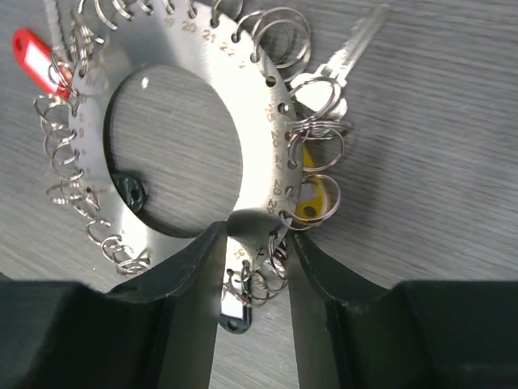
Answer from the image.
- Packing a shelf left to right in the order shown in the photo, does the yellow tag at (x=313, y=202) go in after or before the red tag at (x=31, y=52)?
A. before B. after
- B
- From the camera's view, to catch the silver key at (x=312, y=97) before it topples sideways into the red tag at (x=31, y=52), put the support on its right or left side?
A. right B. left
- B
- Suppose the image is mirrored top-to-bottom; is the red tag at (x=31, y=52) then positioned lower in it than the yellow tag at (x=313, y=202)?
A. no B. yes
- B
